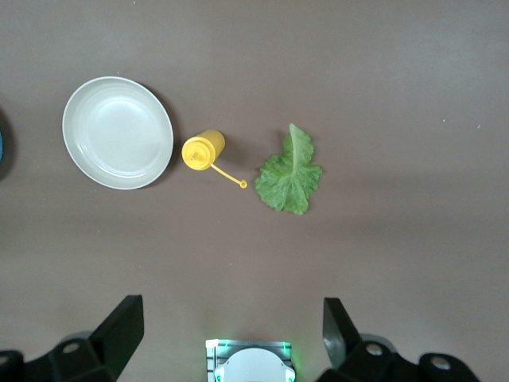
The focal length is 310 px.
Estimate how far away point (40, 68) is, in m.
0.54
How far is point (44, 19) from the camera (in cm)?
51.4
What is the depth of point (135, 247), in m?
0.64
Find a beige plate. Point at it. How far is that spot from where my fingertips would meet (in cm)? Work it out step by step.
Where the fingertips would meet: pixel (236, 304), depth ≈ 16.4 cm
Beige plate: pixel (117, 132), depth ≈ 56.2 cm
Ahead = object depth − fingertip depth = 56.2 − 16.4 = 39.8 cm
Right of the fingertips ≈ -24.4 cm
Down from the fingertips ≈ -16.9 cm
Distance = √(ahead² + right² + down²) = √(39.8² + (-24.4)² + (-16.9)²) = 49.6 cm
